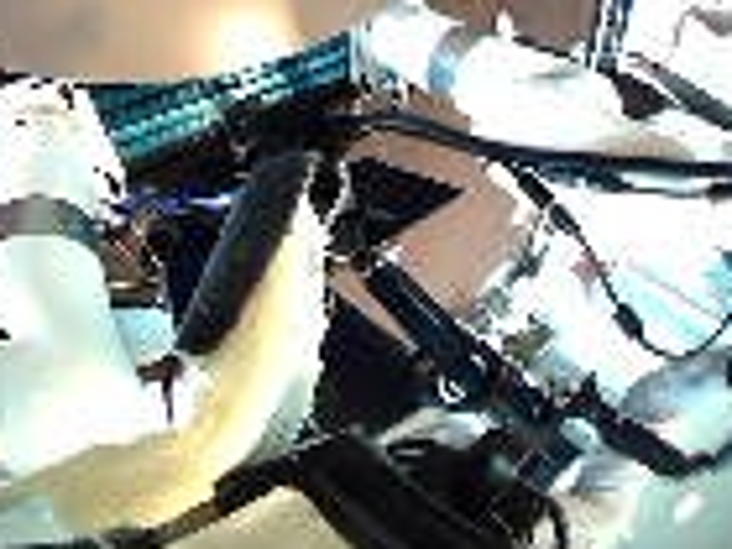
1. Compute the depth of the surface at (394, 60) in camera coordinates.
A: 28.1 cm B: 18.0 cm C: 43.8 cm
C
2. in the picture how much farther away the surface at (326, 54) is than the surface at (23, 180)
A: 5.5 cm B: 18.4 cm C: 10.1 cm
B
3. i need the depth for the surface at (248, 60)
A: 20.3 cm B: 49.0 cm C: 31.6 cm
C
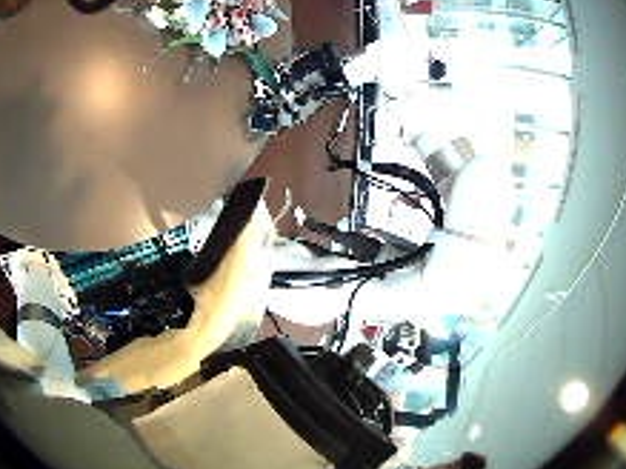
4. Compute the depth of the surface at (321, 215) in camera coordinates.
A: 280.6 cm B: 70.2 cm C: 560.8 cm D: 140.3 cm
A
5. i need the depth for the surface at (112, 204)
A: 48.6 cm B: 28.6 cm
B
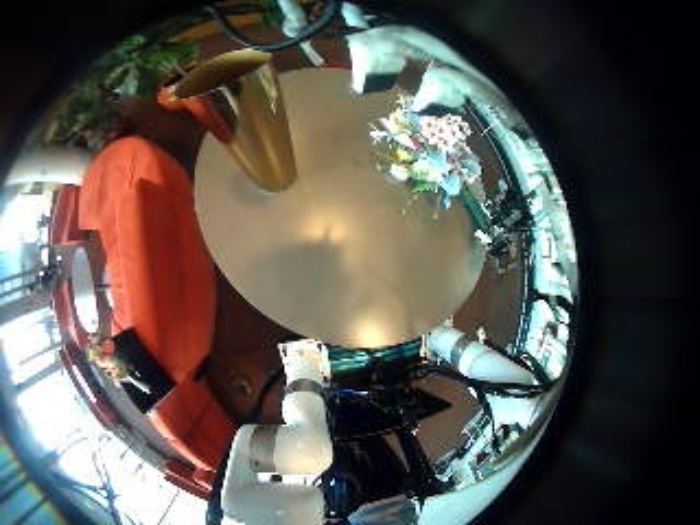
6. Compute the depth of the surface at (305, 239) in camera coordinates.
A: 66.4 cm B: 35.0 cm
B
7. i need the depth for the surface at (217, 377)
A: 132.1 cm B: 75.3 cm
A
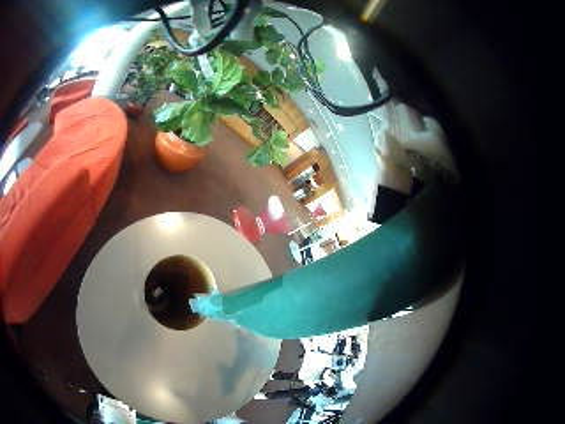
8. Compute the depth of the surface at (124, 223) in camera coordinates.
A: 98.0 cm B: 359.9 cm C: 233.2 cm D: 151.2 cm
A
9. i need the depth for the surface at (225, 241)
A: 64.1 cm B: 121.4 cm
A
